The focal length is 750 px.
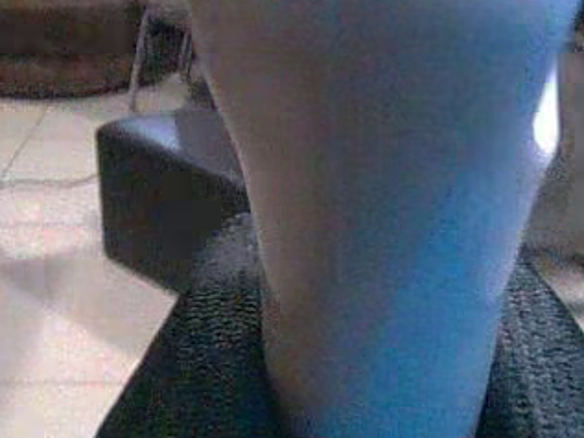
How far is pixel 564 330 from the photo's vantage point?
6.9 cm

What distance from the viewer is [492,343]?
6.0 centimetres

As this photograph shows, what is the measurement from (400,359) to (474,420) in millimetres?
13

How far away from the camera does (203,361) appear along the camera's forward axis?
0.064 metres

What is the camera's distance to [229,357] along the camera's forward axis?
6.4 cm

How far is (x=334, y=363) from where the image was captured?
0.057 metres

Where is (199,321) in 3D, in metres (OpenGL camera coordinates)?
(-0.008, -0.009, -0.067)

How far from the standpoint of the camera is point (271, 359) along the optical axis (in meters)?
0.062

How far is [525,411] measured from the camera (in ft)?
0.204

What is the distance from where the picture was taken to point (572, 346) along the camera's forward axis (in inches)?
2.64

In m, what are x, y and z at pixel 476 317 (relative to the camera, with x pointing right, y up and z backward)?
(0.014, -0.007, -0.056)

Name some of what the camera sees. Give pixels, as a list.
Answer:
- broom handle (400, 129)
